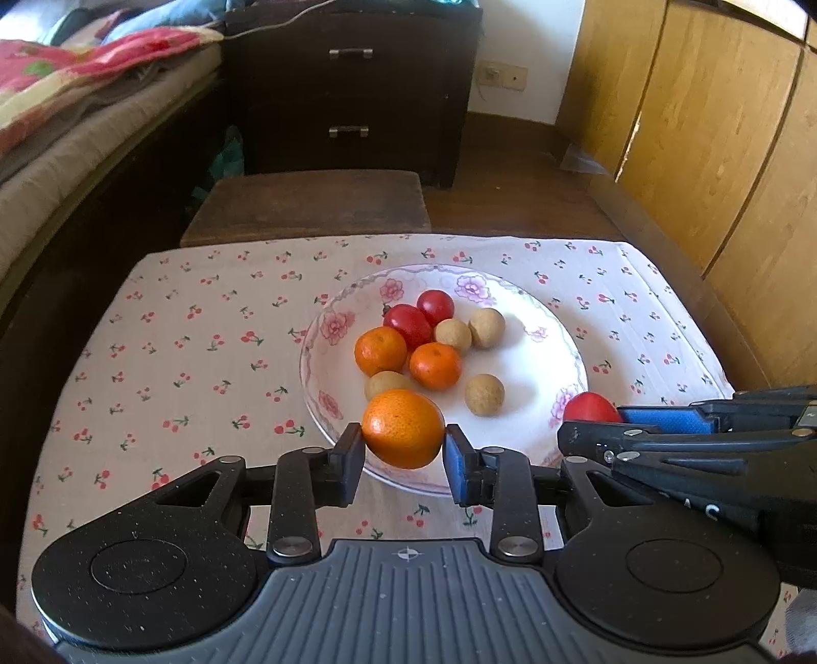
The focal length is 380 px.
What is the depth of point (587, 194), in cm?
106.0
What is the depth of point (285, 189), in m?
0.429
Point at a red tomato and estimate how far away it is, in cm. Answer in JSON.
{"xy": [435, 305], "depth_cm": 27.4}
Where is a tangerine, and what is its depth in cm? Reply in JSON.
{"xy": [404, 425], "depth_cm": 13.8}
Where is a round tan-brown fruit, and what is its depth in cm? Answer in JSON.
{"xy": [483, 390], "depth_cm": 22.9}
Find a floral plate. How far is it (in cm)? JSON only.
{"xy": [537, 360], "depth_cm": 26.7}
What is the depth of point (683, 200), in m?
0.660
